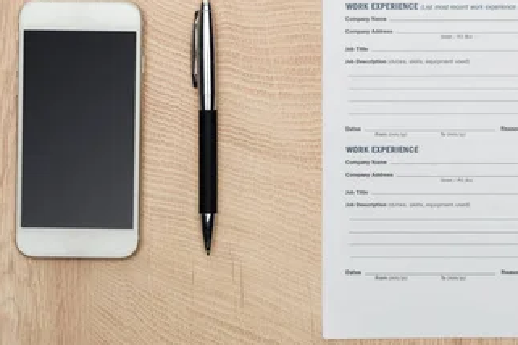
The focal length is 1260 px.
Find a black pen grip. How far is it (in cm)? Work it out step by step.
Pixel: (207, 163)
Endpoints: (207, 112), (208, 211)
Span in the image = sqrt((208 - 207)**2 + (211 - 112)**2) = 99 px
Actual span ~ 5.3 cm
Distance = focal length * actual span / span in the image = 1260 * 5.3 / 99 = 67.5 cm
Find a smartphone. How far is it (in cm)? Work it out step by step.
Pixel: (78, 129)
Endpoints: (78, 255), (81, 0)
Span in the image = sqrt((81 - 78)**2 + (255 - 0)**2) = 255 px
Actual span ~ 13.7 cm
Distance = focal length * actual span / span in the image = 1260 * 13.7 / 255 = 67.7 cm
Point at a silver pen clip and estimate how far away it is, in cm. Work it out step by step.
Pixel: (196, 47)
Endpoints: (196, 87), (197, 10)
Span in the image = sqrt((197 - 196)**2 + (87 - 10)**2) = 77 px
Actual span ~ 4.2 cm
Distance = focal length * actual span / span in the image = 1260 * 4.2 / 77 = 68.7 cm
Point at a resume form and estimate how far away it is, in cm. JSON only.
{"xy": [517, 62], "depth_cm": 68.7}
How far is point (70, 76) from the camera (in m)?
0.676
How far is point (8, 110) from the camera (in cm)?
68.2
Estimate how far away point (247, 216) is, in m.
0.679
